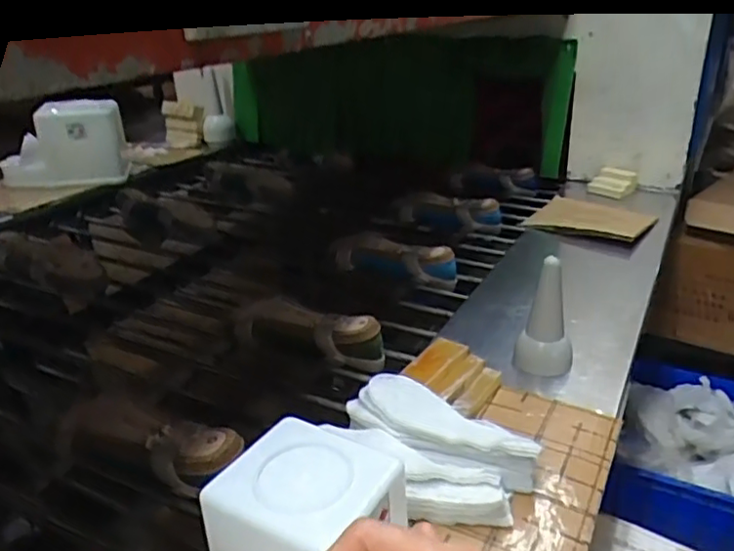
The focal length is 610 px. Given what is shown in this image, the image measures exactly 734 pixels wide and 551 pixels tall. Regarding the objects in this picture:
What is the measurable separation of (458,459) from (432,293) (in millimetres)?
497

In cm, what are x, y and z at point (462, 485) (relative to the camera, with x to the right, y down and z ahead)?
(7.9, 17.4, 50.7)

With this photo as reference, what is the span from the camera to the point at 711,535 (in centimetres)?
115.9

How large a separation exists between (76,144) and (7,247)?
1.143ft

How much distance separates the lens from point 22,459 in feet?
2.783

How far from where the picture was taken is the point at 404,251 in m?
1.011

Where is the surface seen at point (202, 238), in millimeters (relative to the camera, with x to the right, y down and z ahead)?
(-313, -70, 1204)

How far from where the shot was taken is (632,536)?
2.602 ft

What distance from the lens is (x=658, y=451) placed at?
124.2 centimetres

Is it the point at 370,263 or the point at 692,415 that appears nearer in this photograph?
the point at 370,263

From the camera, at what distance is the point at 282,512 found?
15.38 inches

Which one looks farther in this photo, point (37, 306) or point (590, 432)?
point (37, 306)

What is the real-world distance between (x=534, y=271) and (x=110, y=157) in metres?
0.998

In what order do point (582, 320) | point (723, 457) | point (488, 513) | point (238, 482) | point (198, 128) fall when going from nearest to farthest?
point (238, 482)
point (488, 513)
point (582, 320)
point (723, 457)
point (198, 128)

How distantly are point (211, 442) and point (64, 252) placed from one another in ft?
2.002

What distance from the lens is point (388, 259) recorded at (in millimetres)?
1006

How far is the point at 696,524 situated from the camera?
1166 mm

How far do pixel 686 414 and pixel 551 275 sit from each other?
907mm

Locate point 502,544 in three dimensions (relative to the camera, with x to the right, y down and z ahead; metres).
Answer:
(0.108, 0.214, 0.481)

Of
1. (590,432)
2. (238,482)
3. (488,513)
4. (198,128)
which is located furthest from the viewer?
(198,128)

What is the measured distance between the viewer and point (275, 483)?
0.415 meters

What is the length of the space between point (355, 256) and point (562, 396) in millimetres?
472

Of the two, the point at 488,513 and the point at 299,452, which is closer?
the point at 299,452
